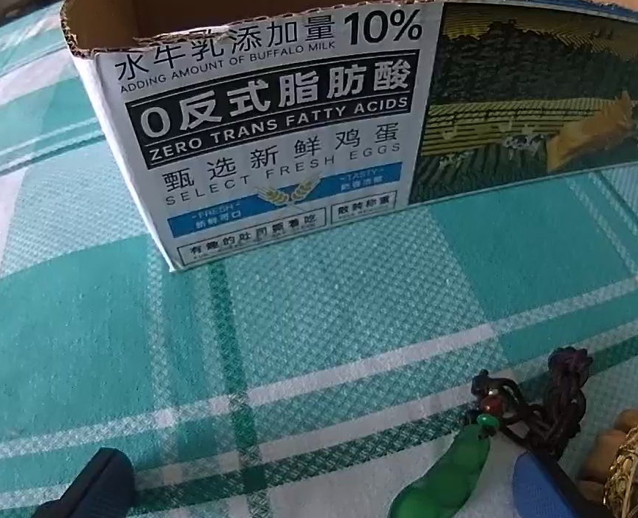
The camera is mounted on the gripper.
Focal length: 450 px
- the point at column 119, row 69 camera depth (millimeters): 90
- the point at column 611, row 303 distance from viewpoint (millimeters): 137
- estimated depth of the point at column 372, row 280 (millimeters): 143
- the point at column 90, row 402 z-depth (millimeters): 116
- range to the point at column 463, row 396 (millimeters): 117
- range the point at column 119, row 69 to the point at column 372, row 280 (millimeters): 96
- the point at column 611, row 303 → the point at column 514, row 267 length (millimeters): 40
